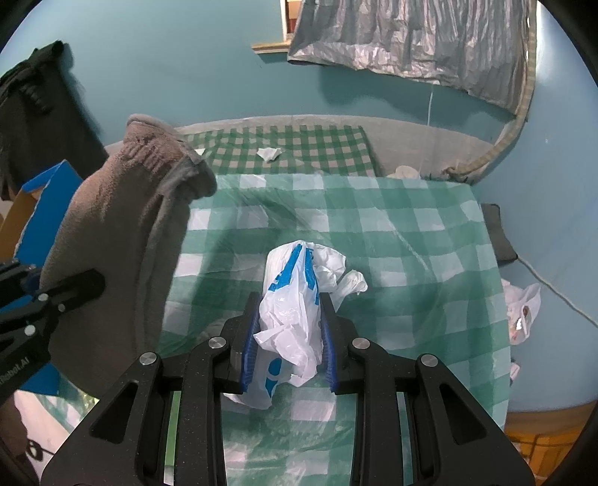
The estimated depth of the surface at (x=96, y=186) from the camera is 98 mm.
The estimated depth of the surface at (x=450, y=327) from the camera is 162 mm.
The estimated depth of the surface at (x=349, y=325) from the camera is 92 mm.
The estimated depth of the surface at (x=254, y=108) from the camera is 822 mm.
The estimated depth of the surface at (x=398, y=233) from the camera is 224 mm.
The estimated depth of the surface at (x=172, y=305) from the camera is 201 mm.
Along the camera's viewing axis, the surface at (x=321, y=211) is 245 mm out.
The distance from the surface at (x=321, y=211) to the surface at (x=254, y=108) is 790 mm.
